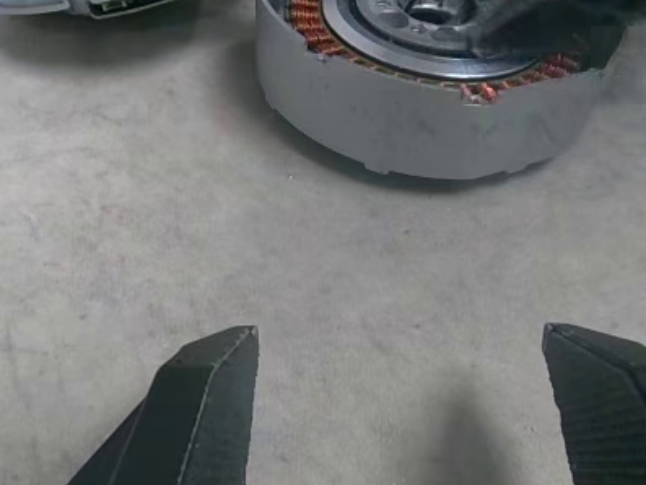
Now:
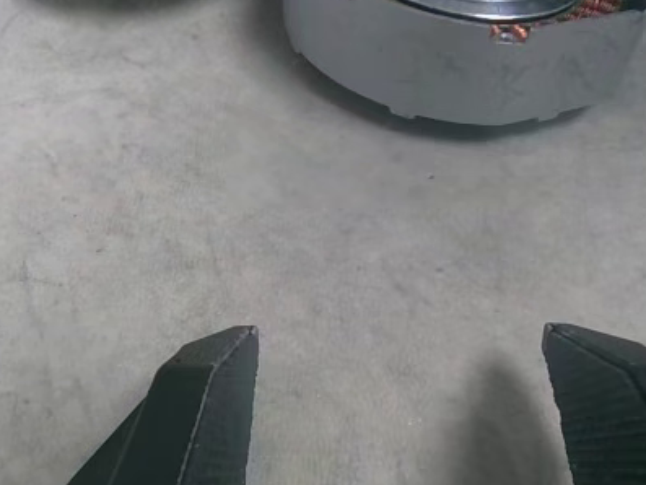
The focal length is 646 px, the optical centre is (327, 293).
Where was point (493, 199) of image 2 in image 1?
[467, 252]
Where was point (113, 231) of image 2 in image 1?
[95, 296]
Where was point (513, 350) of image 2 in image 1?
[491, 406]
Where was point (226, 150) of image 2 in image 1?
[206, 209]
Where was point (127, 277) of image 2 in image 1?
[112, 343]
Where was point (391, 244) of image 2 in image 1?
[369, 302]
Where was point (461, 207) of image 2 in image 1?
[436, 261]
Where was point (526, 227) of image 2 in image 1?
[499, 279]
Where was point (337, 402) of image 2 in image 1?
[323, 466]
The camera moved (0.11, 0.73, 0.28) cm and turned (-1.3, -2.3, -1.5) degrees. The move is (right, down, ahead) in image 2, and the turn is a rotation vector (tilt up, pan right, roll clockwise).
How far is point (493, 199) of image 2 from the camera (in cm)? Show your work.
Same point in image 1: (467, 252)
Lens distortion: small
With the camera's turn undone = (467, 252) rotated by (1.3, 2.3, 1.5) degrees = (496, 241)
Disparity in y = 241 - 199 = 42 px
Pixels from centre = 241 - 293 = -52 px
Depth = (focal length · move down - pixels from centre · move ahead) / disparity = (646 · 0.73 - (-52) · 0.28) / 42 = (471.58 - (-14.56)) / 42 = 486.14 / 42 = 11.6 cm
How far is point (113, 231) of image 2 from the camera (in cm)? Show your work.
Same point in image 1: (95, 296)
Lens distortion: small
With the camera's turn undone = (95, 296) rotated by (1.3, 2.3, 1.5) degrees = (124, 276)
Disparity in y = 276 - 231 = 45 px
Pixels from centre = 276 - 293 = -17 px
Depth = (focal length · move down - pixels from centre · move ahead) / disparity = (646 · 0.73 - (-17) · 0.28) / 45 = (471.58 - (-4.76)) / 45 = 476.34 / 45 = 10.6 cm
